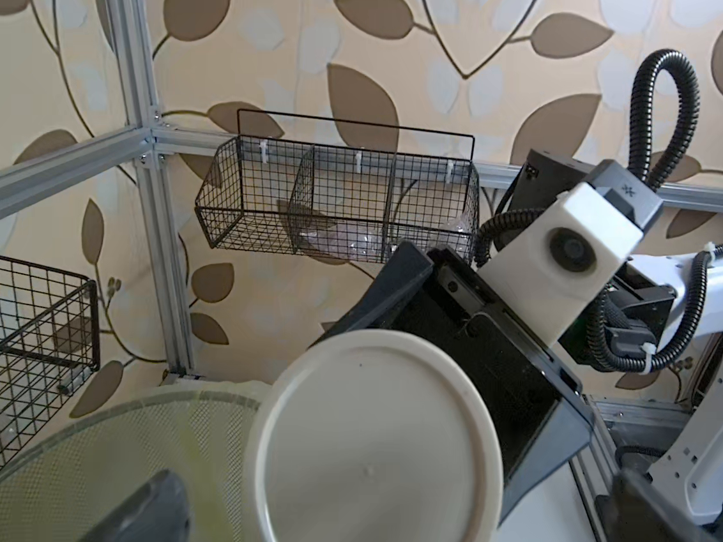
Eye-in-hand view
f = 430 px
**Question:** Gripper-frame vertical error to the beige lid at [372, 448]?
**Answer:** Down by 2.4 cm.

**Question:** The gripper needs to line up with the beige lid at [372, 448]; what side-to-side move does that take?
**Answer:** Left by 0.8 cm.

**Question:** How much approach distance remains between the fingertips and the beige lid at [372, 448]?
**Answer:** 3.1 cm.

